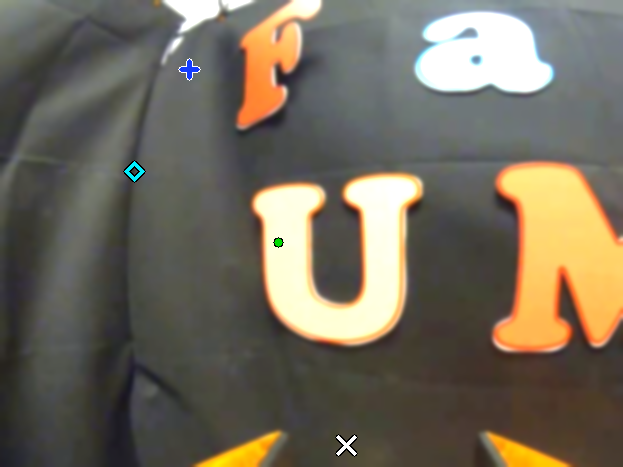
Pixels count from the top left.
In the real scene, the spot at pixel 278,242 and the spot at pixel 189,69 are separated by 60.4 centimeters, point to point.
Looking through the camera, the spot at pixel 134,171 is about 78.8 centimeters away.
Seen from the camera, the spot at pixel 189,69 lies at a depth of 84.6 centimeters.
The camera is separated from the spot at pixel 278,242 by 70.5 centimeters.
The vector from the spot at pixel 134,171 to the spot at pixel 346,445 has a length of 82.3 centimeters.
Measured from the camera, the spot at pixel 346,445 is 60.5 centimeters away.
